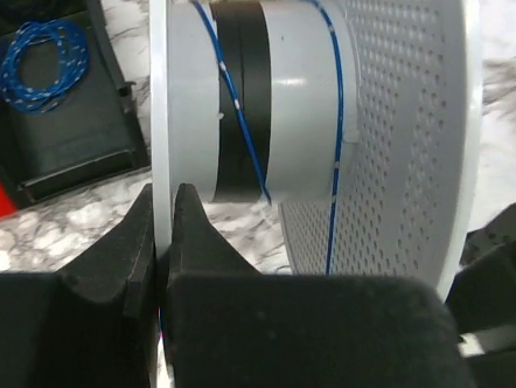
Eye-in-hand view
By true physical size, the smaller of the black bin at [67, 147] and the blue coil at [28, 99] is the blue coil.
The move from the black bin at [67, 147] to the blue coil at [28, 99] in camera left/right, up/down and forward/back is 35 millimeters to the left, 44 millimeters up and 3 millimeters back.
